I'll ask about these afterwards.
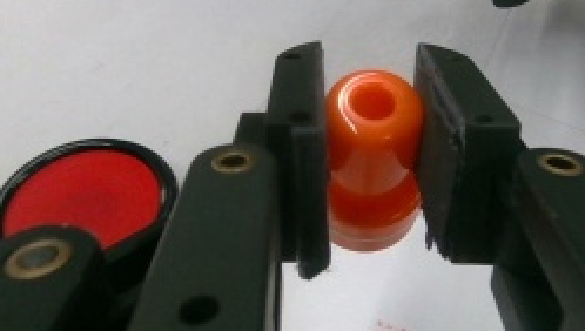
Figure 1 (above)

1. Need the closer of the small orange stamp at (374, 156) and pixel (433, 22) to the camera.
The small orange stamp at (374, 156) is nearer the lens.
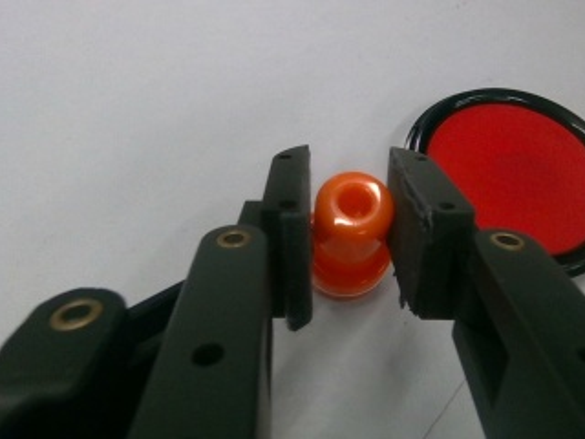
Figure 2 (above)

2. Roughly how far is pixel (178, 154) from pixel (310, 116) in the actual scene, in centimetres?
It comes to 4.8cm.
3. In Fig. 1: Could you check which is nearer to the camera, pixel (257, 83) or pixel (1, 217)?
Pixel (1, 217) is in front.
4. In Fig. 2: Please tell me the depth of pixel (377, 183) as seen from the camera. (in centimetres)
That's 9.4cm.
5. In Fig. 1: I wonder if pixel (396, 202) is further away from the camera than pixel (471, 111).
Yep
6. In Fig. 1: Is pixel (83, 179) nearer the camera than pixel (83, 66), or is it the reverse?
I'd say pixel (83, 179).
